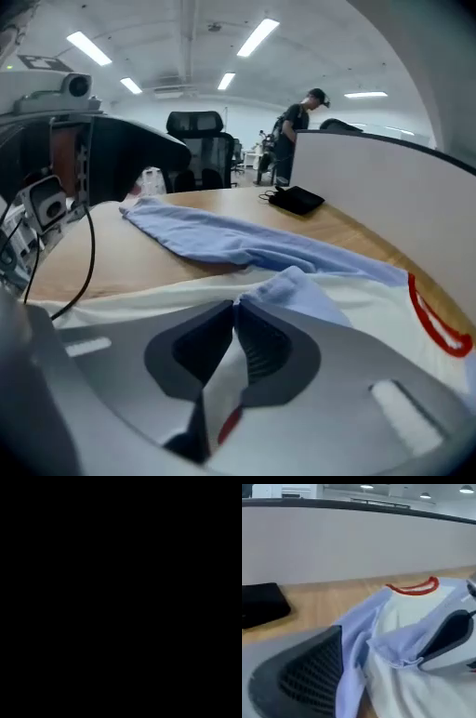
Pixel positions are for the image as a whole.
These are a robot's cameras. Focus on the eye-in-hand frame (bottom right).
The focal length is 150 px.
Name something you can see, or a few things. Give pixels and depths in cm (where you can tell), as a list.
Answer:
- black pouch (262, 604)
- table (312, 597): 46.3 cm

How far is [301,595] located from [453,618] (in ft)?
1.345

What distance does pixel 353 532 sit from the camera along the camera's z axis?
18.84 inches

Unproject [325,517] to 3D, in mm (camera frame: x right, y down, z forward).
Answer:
(-117, -236, 446)

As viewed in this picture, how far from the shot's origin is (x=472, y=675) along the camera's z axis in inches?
7.38

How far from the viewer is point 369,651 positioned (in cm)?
27.1

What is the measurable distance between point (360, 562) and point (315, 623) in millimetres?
262

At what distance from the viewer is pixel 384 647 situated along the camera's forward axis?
27.0 cm

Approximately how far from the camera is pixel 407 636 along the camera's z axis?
27.7cm

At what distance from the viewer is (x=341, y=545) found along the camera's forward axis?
1.623 ft

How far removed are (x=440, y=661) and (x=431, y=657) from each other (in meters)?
0.016

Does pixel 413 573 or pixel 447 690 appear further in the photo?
pixel 413 573

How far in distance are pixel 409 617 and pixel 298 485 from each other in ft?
17.165

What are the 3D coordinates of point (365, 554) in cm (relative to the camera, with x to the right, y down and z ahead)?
(1.4, -15.4, 52.2)

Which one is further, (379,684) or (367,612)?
(367,612)

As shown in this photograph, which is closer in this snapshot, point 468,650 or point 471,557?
point 468,650

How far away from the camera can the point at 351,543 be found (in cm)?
49.6

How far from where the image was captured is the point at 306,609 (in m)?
0.411
